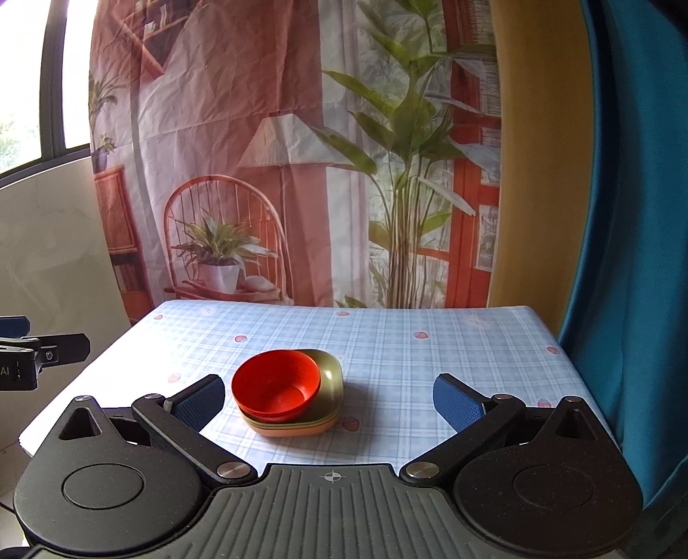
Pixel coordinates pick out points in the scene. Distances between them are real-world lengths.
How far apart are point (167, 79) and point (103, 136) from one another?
1.112 feet

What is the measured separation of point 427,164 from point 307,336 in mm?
450

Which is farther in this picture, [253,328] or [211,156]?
[211,156]

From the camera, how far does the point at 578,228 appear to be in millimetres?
606

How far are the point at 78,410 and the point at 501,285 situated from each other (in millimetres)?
803

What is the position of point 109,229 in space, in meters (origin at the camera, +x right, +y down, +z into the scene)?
(-0.800, -0.250, 0.952)

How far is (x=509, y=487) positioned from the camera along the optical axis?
44 mm

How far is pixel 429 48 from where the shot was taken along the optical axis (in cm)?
51.2

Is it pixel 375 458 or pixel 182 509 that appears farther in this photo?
pixel 375 458

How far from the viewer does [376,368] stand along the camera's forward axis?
1.765 feet

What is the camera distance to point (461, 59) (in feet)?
1.653

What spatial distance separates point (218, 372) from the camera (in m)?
0.547

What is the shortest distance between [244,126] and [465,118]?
1.691 feet

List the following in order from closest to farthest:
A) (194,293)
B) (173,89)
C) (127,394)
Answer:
(127,394) → (173,89) → (194,293)

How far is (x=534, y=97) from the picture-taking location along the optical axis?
50.8 cm

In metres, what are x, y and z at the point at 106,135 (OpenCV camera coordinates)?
(-0.751, -0.549, 0.783)

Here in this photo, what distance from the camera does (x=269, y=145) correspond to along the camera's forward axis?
2.306ft
